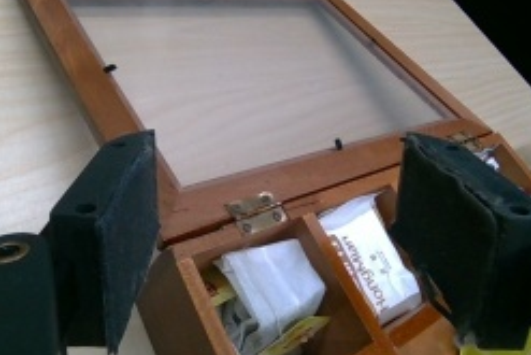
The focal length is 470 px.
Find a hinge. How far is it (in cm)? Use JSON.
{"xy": [259, 214], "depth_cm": 19.1}
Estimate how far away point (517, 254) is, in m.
0.07
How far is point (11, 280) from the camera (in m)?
0.06
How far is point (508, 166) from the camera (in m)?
0.31
